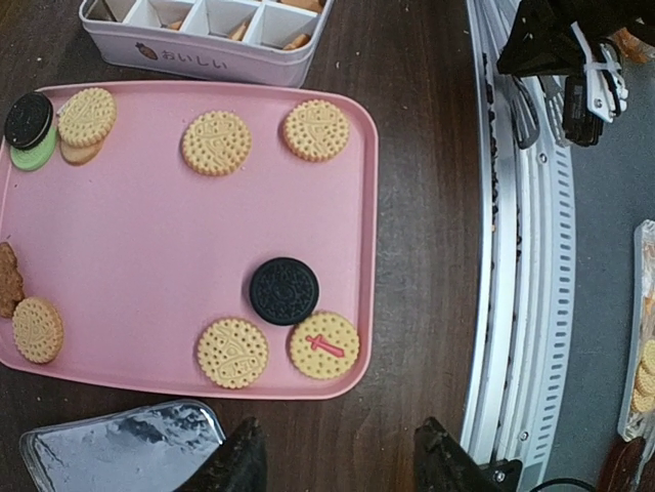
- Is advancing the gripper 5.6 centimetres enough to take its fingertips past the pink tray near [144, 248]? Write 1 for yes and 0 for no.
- 0
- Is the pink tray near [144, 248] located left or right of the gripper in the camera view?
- Left
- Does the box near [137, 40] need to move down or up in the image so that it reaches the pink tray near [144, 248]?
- Down
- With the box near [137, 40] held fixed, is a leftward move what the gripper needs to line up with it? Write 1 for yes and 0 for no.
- 1
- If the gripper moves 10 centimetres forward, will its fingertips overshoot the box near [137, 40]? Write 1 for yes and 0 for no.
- 0
